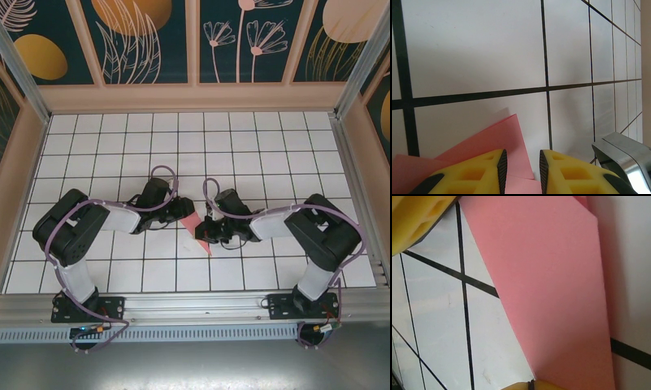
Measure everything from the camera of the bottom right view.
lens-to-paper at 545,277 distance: 0.08 m
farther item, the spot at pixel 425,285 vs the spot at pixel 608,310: the spot at pixel 425,285
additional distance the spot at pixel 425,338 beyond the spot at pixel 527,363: 0.10 m
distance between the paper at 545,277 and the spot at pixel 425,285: 0.11 m
